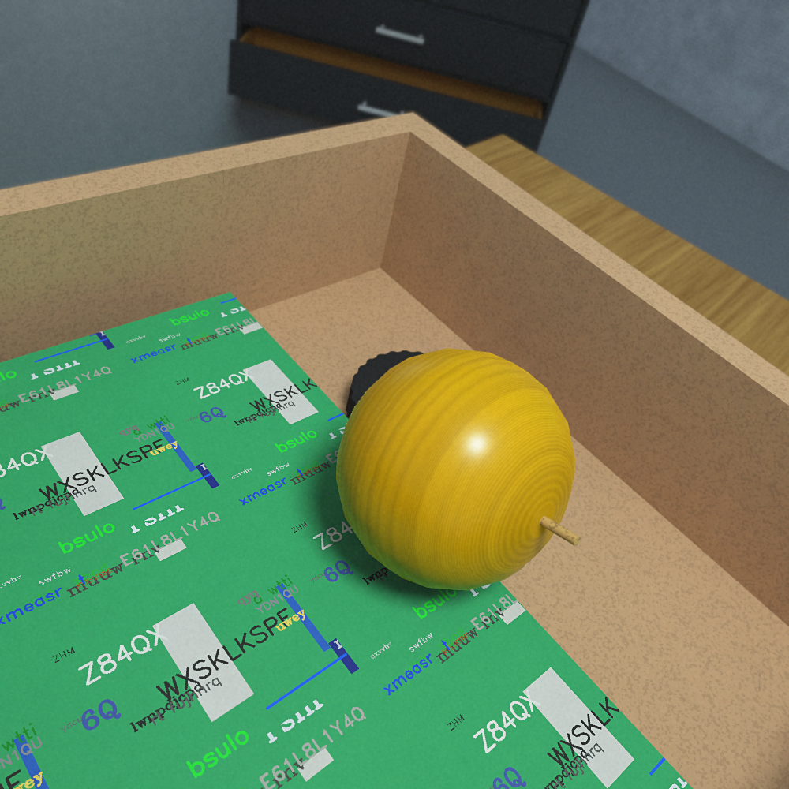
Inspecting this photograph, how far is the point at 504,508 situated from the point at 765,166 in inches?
93.20

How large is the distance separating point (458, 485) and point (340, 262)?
7.86 inches

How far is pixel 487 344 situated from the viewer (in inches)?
12.96

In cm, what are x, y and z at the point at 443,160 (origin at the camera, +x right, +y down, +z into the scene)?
(2.0, -9.8, 31.0)

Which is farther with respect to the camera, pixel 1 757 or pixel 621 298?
pixel 621 298

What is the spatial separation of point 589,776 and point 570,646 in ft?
0.204

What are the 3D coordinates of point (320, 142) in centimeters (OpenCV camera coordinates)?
(-2.9, -10.1, 29.6)

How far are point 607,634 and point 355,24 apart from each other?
1775 millimetres

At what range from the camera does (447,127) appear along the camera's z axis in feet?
5.802

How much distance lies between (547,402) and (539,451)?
0.015 meters

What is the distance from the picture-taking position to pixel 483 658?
19.6 cm

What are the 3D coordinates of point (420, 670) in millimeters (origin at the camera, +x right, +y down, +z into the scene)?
(7, 71, 191)

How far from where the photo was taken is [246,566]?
202mm

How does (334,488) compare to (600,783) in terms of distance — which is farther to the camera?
(334,488)

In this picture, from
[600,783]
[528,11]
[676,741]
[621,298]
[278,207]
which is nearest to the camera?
[600,783]

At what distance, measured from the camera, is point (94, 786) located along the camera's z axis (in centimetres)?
15.8

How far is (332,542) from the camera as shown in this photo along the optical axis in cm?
21.3

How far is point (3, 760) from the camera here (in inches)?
6.24

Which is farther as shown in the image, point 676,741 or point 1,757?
point 676,741

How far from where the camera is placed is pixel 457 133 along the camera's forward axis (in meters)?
1.776

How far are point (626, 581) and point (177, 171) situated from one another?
21.5 cm

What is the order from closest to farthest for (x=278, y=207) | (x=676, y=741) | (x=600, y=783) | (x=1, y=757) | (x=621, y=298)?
1. (x=1, y=757)
2. (x=600, y=783)
3. (x=676, y=741)
4. (x=621, y=298)
5. (x=278, y=207)

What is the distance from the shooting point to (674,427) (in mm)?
270
